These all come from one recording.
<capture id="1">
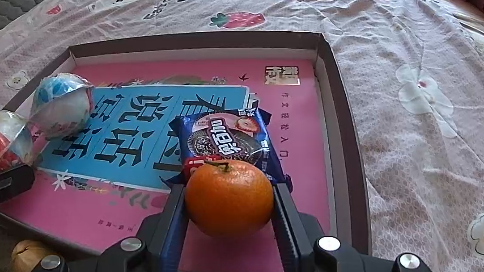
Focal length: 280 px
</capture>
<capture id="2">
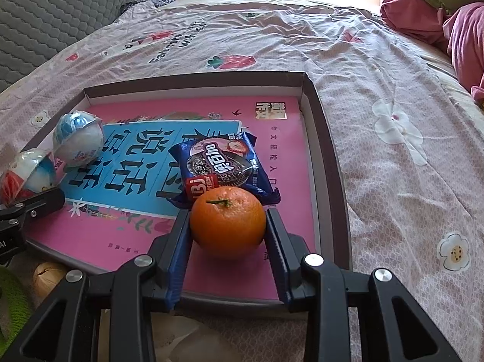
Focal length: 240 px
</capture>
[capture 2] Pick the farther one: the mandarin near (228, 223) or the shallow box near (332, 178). The shallow box
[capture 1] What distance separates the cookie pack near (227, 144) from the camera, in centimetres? 14.8 centimeters
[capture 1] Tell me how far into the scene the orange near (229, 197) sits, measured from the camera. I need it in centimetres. 10.0 centimeters
